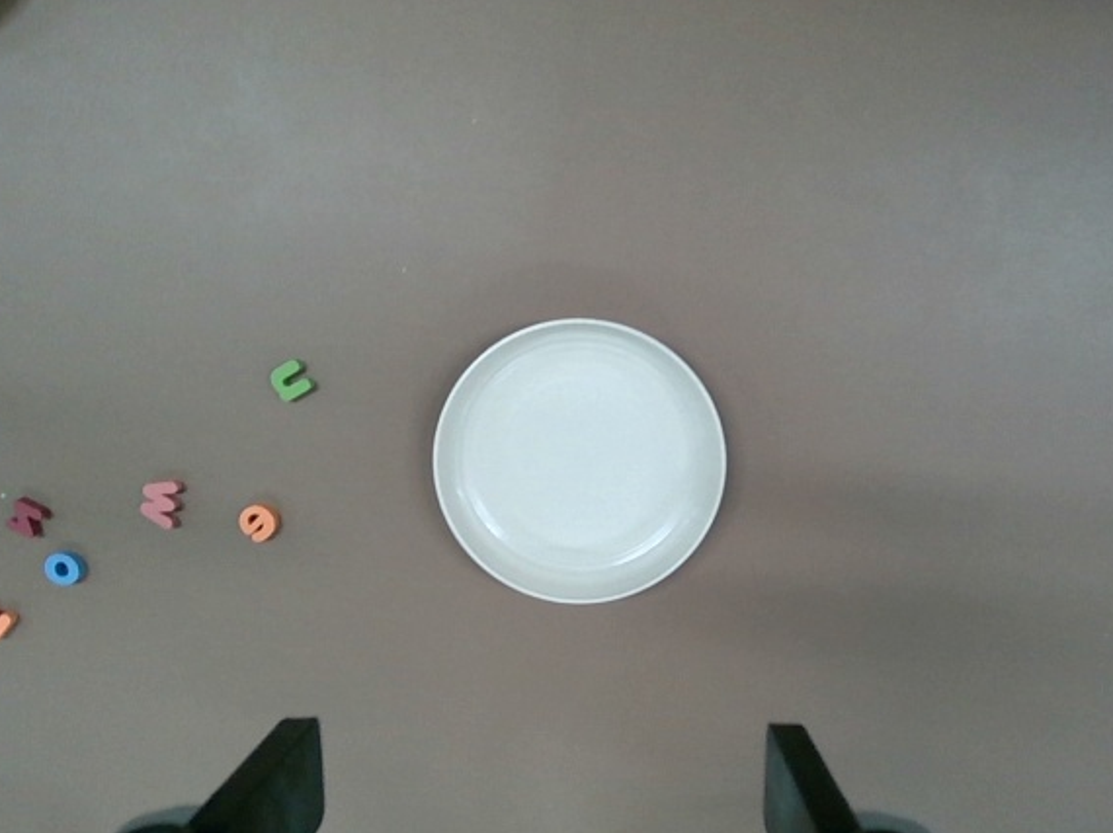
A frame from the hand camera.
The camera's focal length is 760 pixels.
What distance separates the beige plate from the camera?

0.531 m.

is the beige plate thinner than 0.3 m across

Yes.

